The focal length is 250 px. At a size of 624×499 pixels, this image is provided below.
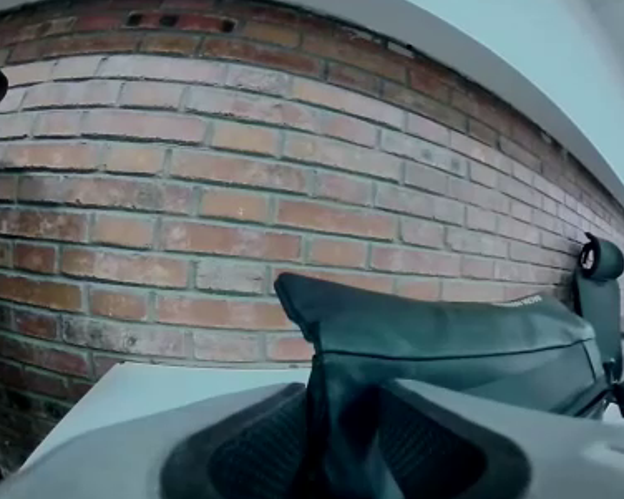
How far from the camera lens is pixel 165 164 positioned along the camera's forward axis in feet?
1.217

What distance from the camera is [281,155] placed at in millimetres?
414

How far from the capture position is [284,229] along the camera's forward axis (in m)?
0.417

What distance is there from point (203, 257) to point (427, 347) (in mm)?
361

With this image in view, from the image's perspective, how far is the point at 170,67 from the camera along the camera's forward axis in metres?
0.364

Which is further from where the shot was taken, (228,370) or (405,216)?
(405,216)

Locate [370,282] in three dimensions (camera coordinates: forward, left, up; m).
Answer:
(0.453, -0.109, -0.062)

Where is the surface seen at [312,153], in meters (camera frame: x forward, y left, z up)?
(0.426, 0.001, 0.169)

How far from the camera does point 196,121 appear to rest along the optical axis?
1.249 feet

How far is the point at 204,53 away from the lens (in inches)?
14.86

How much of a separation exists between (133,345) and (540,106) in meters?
1.050

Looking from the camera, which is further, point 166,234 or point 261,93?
point 261,93

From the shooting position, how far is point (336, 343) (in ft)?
0.328

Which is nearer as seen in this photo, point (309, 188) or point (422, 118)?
point (309, 188)

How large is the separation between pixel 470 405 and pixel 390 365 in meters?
0.042

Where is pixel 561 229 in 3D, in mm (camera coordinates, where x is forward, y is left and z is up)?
(625, -863, 84)

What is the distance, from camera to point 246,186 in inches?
15.81

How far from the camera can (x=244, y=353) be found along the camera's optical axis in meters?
0.400

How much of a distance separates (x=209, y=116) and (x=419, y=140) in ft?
1.323

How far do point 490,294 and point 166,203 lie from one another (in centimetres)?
72.2

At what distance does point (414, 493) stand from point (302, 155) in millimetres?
443

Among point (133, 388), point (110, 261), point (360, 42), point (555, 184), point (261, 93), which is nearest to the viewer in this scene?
point (133, 388)

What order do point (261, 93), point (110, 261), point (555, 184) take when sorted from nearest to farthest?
point (110, 261), point (261, 93), point (555, 184)
